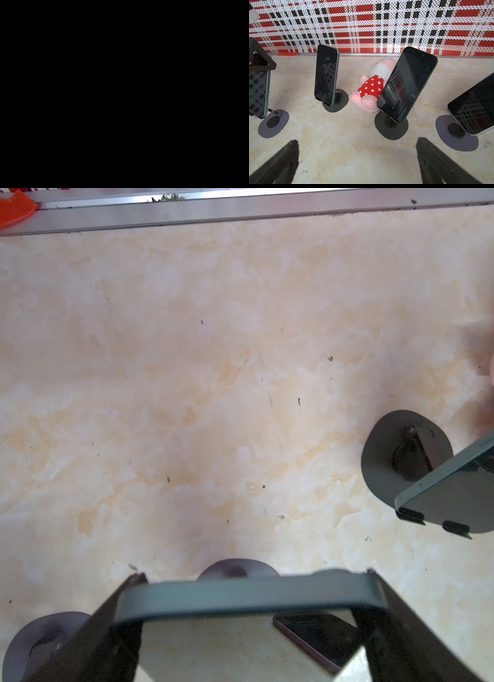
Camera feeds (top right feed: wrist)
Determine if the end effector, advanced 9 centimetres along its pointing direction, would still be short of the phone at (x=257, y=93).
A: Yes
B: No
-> A
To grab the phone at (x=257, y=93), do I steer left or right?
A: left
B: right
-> A
